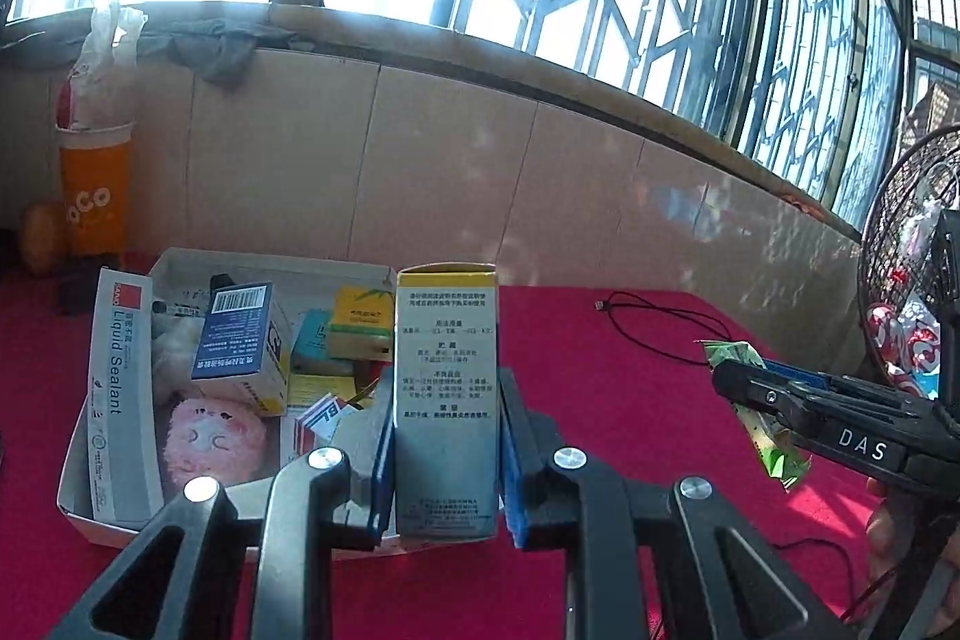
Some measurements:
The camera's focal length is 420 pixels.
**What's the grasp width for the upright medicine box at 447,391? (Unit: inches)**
About 1.0 in

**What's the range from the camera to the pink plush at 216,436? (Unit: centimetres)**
About 20.0 cm

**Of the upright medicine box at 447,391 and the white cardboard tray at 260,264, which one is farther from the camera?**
The white cardboard tray

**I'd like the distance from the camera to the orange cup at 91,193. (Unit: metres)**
About 0.285 m

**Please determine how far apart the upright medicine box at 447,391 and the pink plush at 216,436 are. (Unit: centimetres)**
About 18.1 cm

